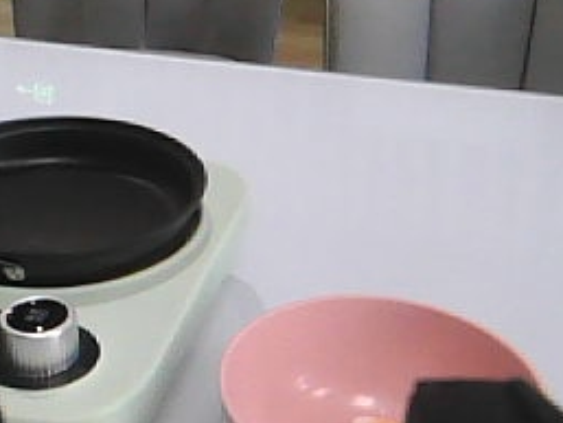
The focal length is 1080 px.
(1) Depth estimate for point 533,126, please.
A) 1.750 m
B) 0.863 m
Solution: B
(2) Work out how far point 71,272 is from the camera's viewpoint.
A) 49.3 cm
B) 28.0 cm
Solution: A
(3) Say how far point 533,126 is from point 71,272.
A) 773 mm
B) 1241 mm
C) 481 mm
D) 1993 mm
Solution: C
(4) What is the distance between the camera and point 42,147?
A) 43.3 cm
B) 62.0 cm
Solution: B
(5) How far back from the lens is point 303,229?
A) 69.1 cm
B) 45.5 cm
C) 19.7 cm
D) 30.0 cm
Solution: A
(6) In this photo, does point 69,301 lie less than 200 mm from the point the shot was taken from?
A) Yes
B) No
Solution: B
